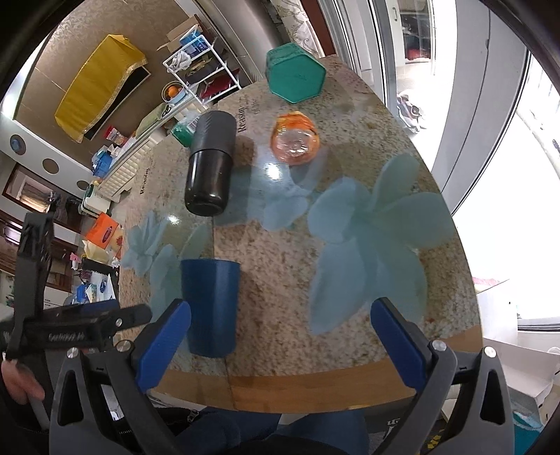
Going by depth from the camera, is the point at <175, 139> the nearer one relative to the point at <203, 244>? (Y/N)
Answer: N
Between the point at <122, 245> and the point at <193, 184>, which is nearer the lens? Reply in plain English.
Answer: Of the two, the point at <193, 184> and the point at <122, 245>, the one nearest the camera is the point at <193, 184>.
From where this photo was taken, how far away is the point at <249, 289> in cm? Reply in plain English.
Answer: Relative to the camera, the point at <249, 289> sits at a depth of 27.1 cm.
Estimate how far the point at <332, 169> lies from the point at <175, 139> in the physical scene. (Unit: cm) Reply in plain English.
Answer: The straight-line distance between the point at <175, 139> and the point at <332, 169> is 44.6 cm.
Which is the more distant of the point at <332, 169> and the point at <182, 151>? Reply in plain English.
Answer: Of the point at <332, 169> and the point at <182, 151>, the more remote from the camera is the point at <182, 151>.
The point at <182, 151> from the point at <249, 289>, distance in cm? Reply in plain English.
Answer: Going straight from the point at <182, 151> to the point at <249, 289> covers 38.0 cm.
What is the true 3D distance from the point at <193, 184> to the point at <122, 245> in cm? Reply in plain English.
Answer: The point at <122, 245> lies at a distance from the point at <193, 184> of about 34.1 cm.
